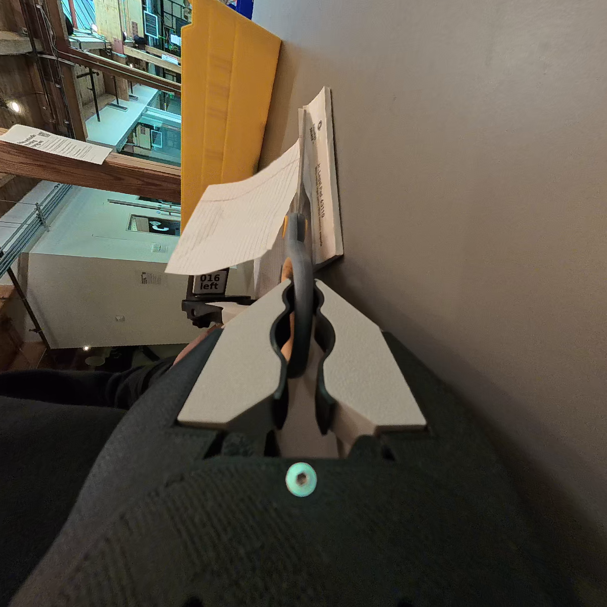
Question: What depth would a depth sensor at the camera report for pixel column 50, row 254? Give it in centimetres.
Answer: 340.8 cm

Question: How much more remote from the camera is pixel column 307, row 372 than pixel column 540, row 391? Give it in centimetres.
Answer: 13.6 cm

Question: So how far is pixel column 50, row 254 from pixel column 276, row 117? Give it in centimetres.
Answer: 459.2 cm

